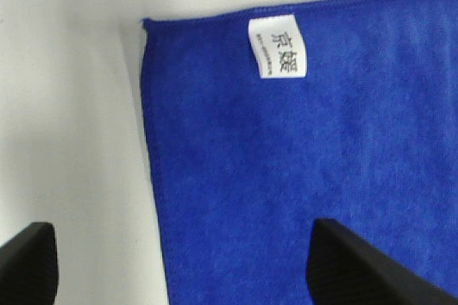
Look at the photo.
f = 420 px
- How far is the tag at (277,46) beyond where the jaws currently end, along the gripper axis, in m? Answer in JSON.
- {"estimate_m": 0.113}
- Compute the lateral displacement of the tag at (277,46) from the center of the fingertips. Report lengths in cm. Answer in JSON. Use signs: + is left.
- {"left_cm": -4.9}
